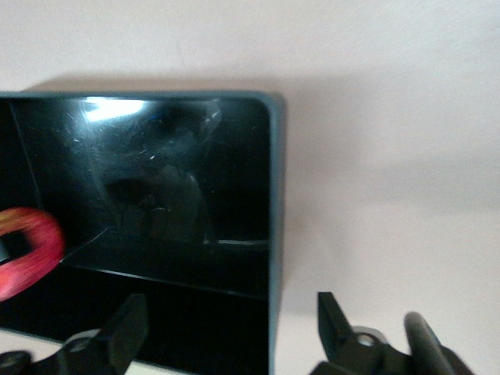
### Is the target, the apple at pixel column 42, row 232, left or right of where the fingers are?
Going by the photo, left.

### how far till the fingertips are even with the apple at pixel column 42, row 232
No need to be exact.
Around 16 cm forward.

